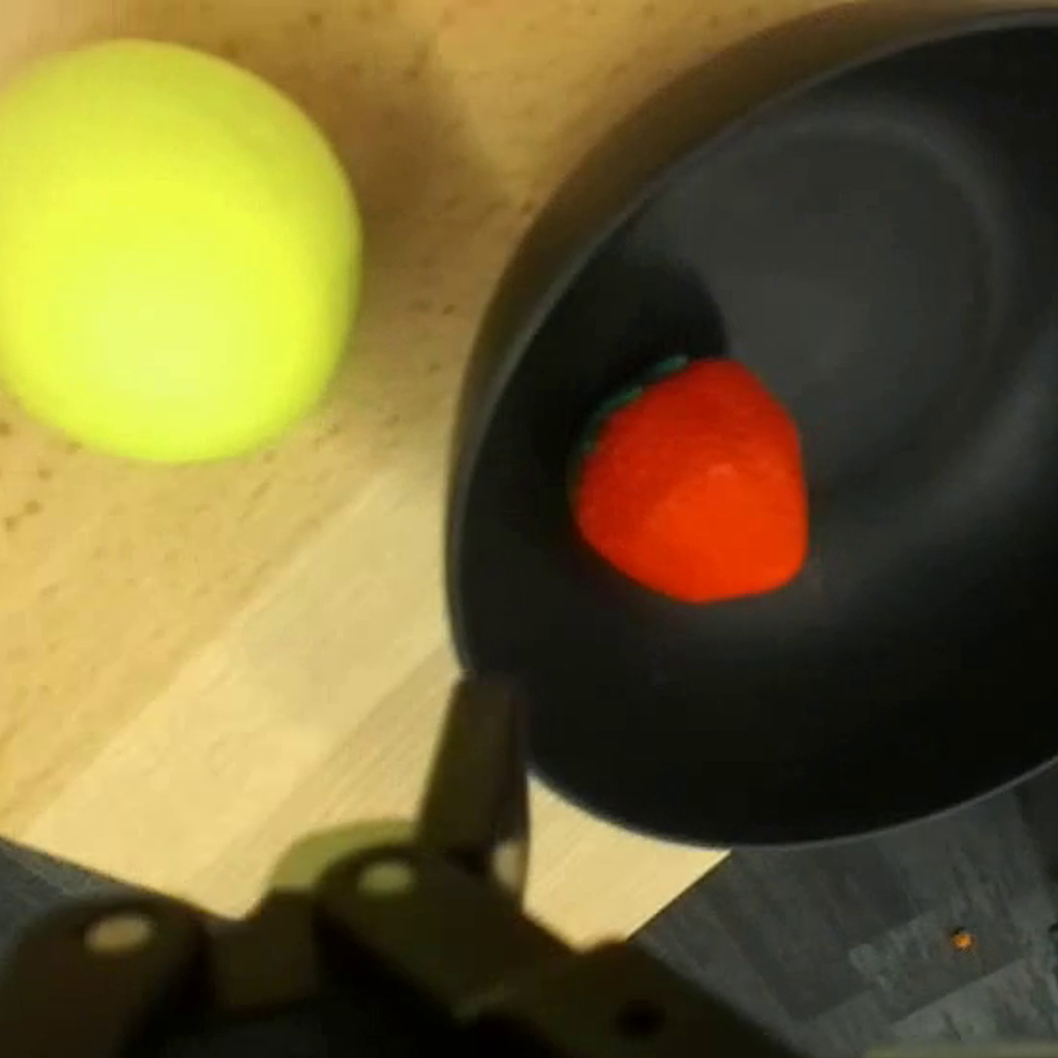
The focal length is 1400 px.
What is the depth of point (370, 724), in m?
0.327
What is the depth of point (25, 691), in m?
0.291
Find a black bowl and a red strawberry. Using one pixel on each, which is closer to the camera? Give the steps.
Black bowl: at (994, 529), depth ≈ 32.2 cm
Red strawberry: at (705, 484), depth ≈ 25.4 cm
Compare the depths: 25.4 < 32.2
Closer to the camera: red strawberry
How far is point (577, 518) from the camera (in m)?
0.296
